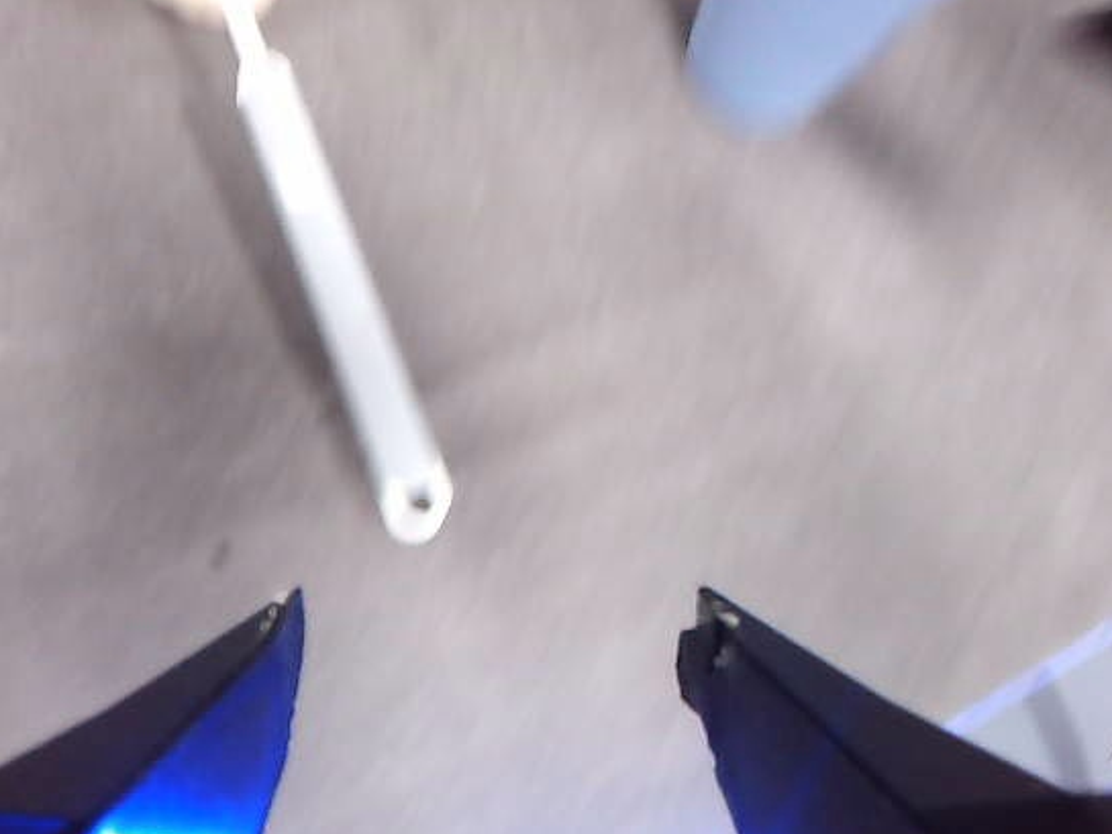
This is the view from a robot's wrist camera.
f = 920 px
<question>How wide is the brush handle, so I know how far to open the claw? No need to be exact.</question>
<answer>2 centimetres</answer>
<question>For this image, determine the depth of the brush handle.
A: 30 centimetres B: 18 centimetres</question>
<answer>A</answer>
<question>How long is the brush handle physically?
A: 34 centimetres B: 18 centimetres</question>
<answer>B</answer>
